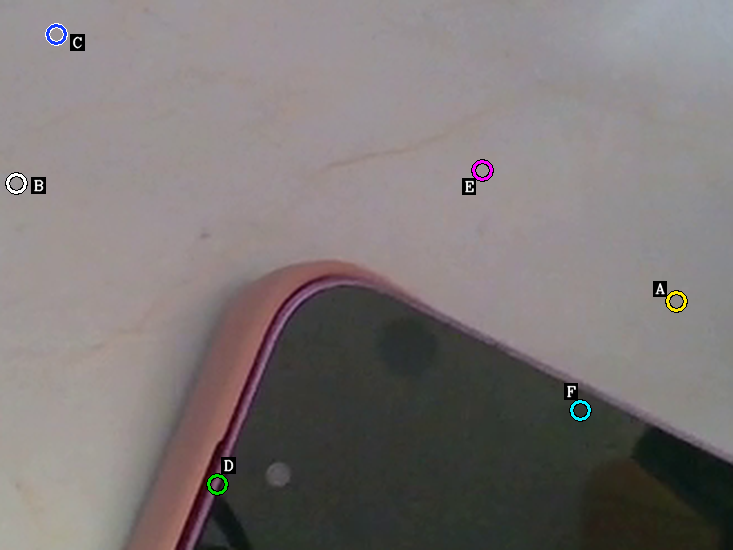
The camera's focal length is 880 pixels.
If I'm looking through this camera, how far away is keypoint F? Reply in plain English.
Estimated at 5.8 inches.
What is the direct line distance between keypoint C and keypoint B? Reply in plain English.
Close to 0.8 inches.
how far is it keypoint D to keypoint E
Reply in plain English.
Roughly 3.0 inches.
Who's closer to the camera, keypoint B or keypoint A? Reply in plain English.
The nearer one is keypoint B.
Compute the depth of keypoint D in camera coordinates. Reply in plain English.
4.2 inches from the camera.
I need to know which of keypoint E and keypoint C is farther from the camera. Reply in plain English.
It would be keypoint E.
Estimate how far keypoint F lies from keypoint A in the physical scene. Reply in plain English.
Estimated: 1.8 inches.
